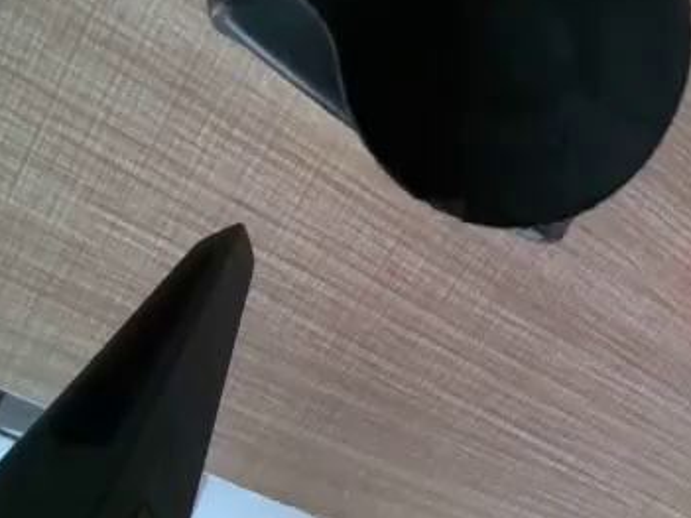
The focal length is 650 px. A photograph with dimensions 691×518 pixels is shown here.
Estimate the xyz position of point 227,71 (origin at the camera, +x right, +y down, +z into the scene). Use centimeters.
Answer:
(-3.1, -5.1, 18.4)

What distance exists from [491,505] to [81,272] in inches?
6.20

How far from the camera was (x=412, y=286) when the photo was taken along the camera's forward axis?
19.9 cm

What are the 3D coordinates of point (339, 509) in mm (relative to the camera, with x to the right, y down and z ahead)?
(-1, 88, 226)

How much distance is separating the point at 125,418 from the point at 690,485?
22.8 centimetres

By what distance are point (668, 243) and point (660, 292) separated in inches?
0.68

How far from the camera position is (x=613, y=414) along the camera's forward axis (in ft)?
0.710

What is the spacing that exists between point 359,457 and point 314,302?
0.059 meters

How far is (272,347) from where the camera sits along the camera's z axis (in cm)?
20.4

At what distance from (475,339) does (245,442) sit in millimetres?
81

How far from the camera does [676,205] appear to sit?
0.193 metres

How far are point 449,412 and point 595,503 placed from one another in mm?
75

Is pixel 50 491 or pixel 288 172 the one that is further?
pixel 288 172

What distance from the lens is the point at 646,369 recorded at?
8.30 inches

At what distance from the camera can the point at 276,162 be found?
19.0cm

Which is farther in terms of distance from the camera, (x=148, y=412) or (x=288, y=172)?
(x=288, y=172)

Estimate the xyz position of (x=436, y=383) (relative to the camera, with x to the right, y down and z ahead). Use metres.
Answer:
(0.030, 0.041, 0.209)

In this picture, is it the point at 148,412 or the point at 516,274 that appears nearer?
the point at 148,412

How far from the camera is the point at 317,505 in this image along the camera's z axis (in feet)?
0.739

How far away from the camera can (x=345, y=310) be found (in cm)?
20.1

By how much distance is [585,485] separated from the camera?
0.745 ft
